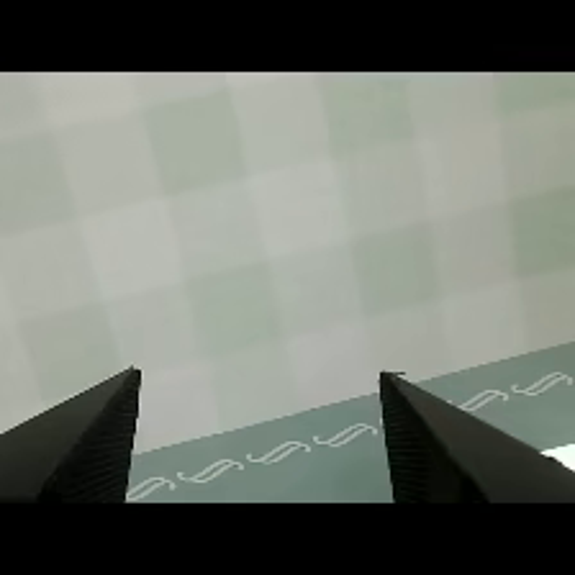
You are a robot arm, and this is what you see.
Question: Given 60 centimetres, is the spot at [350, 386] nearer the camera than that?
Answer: yep

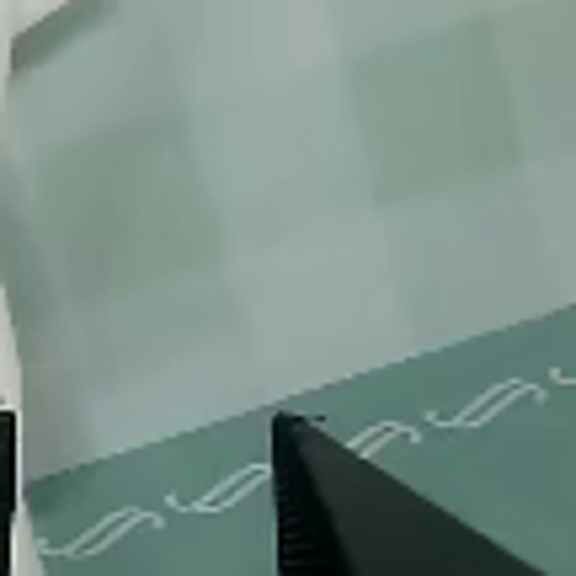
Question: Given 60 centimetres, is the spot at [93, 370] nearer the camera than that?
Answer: yep

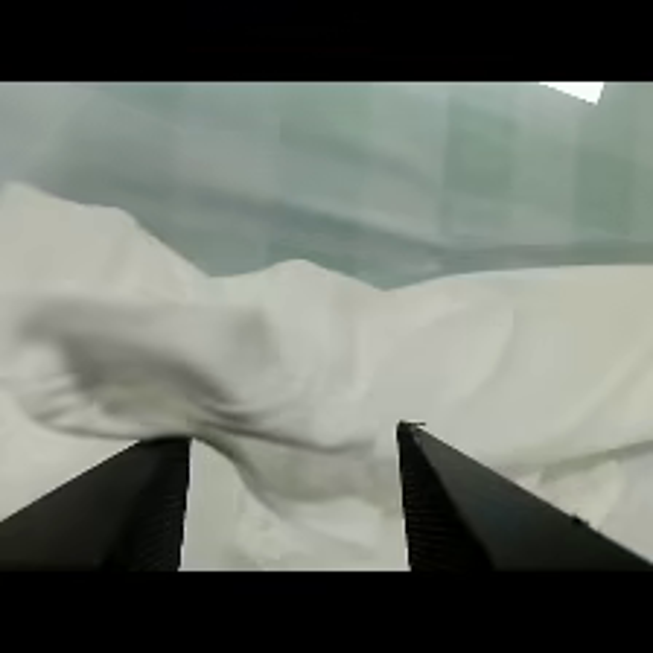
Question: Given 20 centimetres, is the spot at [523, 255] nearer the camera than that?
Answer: nope

